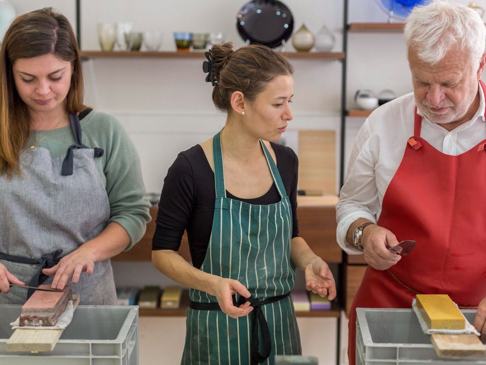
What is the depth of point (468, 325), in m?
1.123
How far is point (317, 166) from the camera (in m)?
3.379
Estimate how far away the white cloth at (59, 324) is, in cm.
120.3
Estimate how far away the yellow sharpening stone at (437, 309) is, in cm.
116.4
